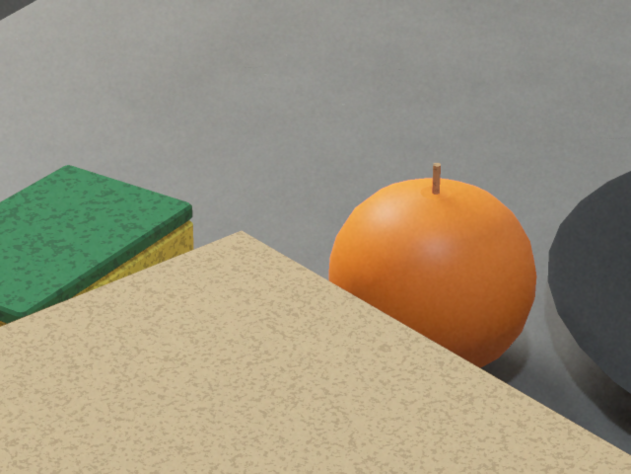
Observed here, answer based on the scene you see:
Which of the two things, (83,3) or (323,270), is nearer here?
(323,270)

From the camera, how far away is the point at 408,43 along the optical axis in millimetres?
808

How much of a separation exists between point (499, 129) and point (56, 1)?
0.883 feet

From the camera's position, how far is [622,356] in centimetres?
52.9

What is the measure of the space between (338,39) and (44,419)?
0.40 m

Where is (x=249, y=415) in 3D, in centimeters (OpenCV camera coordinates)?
(-1.8, 4.9, 44.9)

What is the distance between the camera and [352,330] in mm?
488

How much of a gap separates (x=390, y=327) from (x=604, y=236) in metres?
0.14

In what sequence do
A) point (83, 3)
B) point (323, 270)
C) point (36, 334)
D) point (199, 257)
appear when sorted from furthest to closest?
point (83, 3) > point (323, 270) > point (199, 257) > point (36, 334)

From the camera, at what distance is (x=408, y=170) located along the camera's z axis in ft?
2.25

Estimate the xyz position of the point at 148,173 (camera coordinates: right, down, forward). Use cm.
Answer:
(-7.0, -2.7, 68.1)

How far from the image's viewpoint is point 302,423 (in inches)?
17.57

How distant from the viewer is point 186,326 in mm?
490

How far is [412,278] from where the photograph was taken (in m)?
0.51

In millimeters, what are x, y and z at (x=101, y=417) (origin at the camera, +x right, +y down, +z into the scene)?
(-59, 50, 448)

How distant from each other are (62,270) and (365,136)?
215 mm

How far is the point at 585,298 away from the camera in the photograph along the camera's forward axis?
56.1 centimetres

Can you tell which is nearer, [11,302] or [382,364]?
[382,364]

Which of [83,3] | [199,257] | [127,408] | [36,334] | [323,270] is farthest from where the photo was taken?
[83,3]

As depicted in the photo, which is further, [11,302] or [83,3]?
[83,3]

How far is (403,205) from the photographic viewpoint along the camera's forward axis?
52.2cm

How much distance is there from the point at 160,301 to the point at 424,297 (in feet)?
0.27

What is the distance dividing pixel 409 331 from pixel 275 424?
6.2cm
